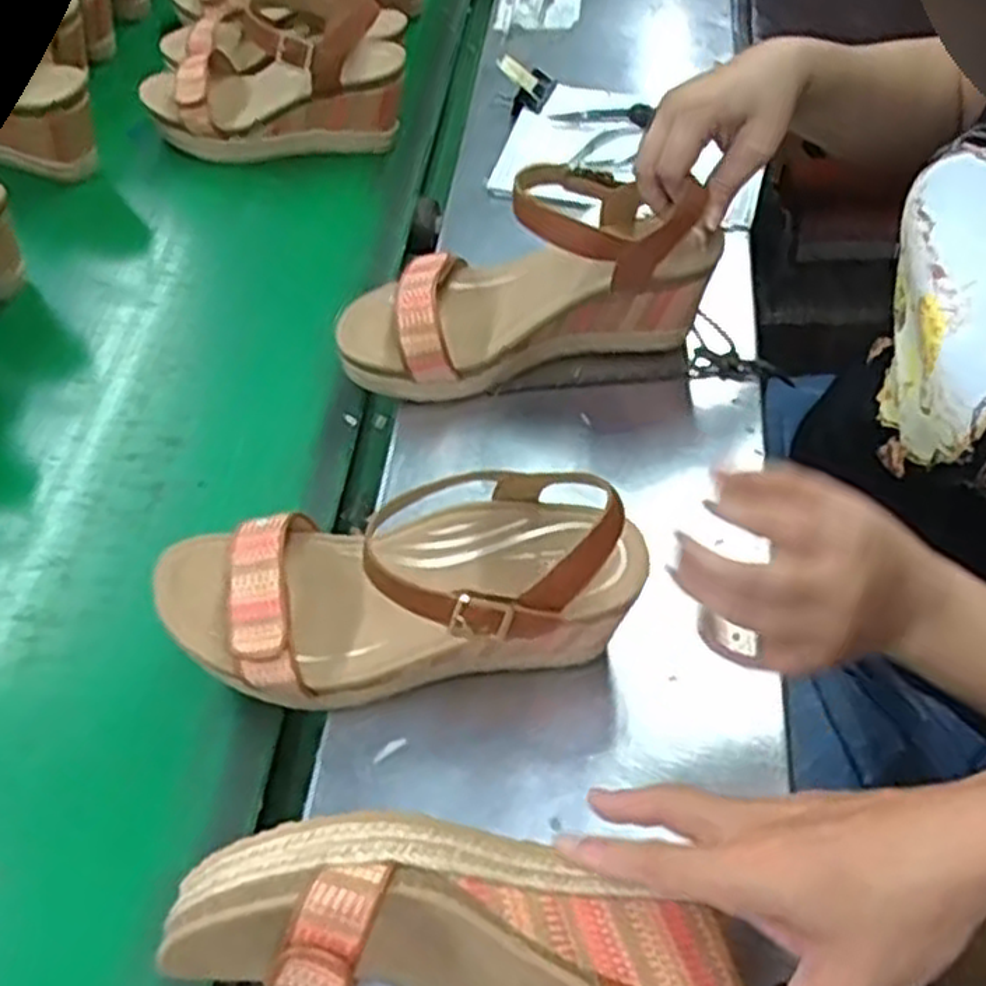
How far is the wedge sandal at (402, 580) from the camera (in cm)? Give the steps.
Opposite edges: (164, 628), (646, 541)
Actual span ≈ 25.4 cm
Span in pixels = √((646 - 164)² + (628 - 541)²) = 490 px
Focal length ≈ 970 px
Distance from the camera = focal length · actual span / span in pixels = 970 · 25.4 / 490 = 50.3 cm
